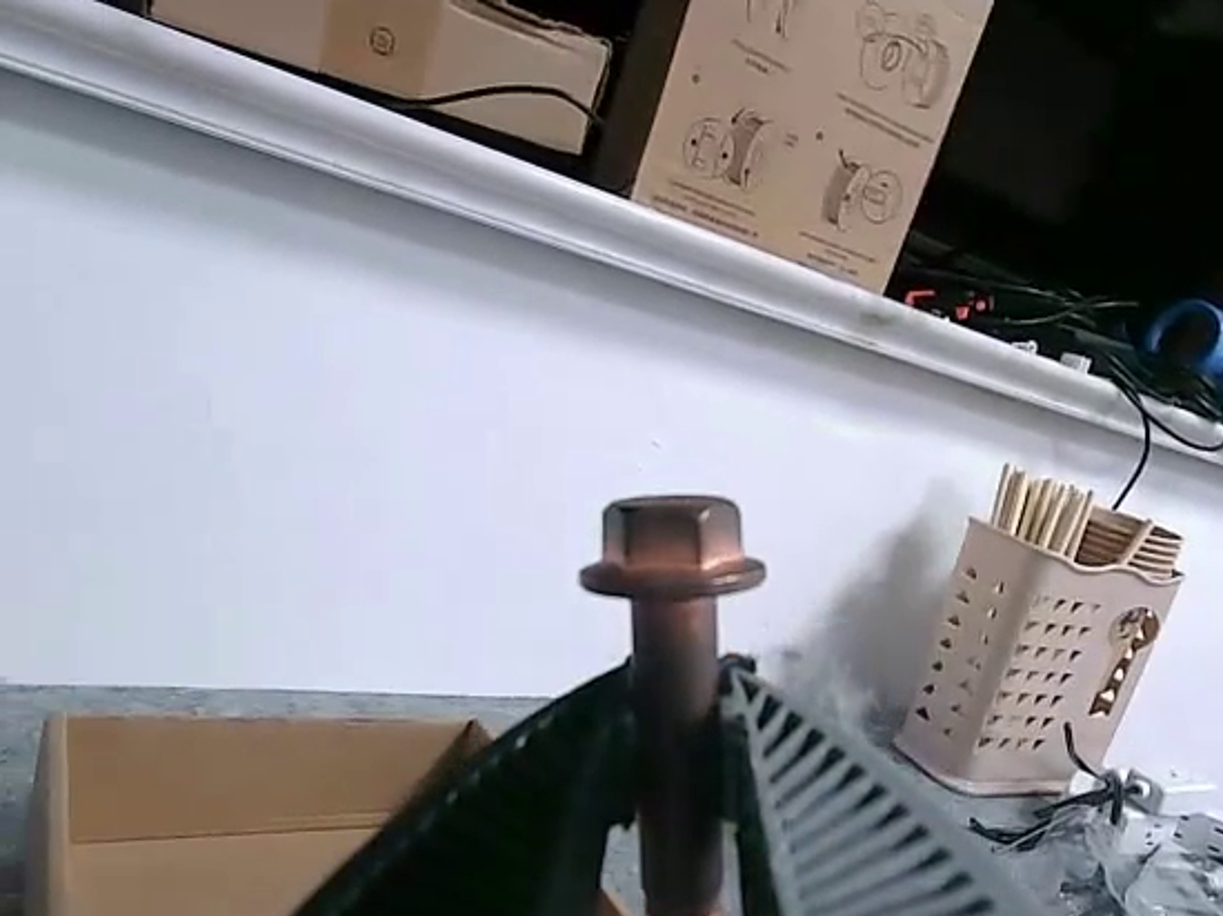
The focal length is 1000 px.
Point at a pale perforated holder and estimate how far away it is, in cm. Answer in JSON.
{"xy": [1043, 645], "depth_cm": 59.7}
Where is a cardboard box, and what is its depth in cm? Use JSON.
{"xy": [183, 834], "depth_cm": 35.3}
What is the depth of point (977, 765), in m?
0.607
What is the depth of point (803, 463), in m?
0.599
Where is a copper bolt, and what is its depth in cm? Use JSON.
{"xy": [672, 554], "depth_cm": 11.3}
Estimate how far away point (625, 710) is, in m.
0.121
